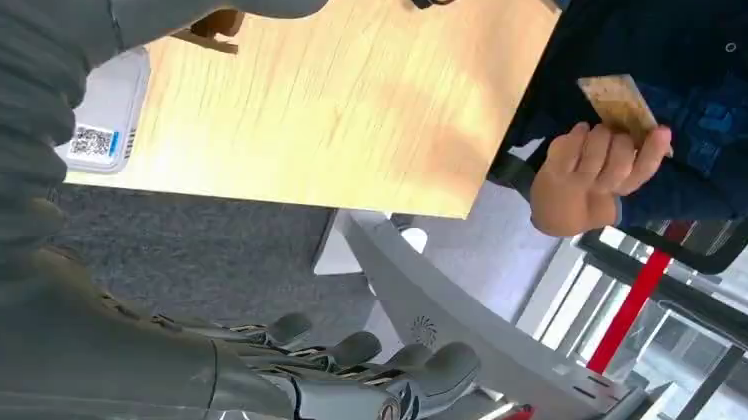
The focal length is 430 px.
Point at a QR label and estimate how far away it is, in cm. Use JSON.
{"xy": [92, 148], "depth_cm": 26.8}
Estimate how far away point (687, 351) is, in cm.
282.7
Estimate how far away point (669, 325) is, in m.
2.919
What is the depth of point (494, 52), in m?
0.510
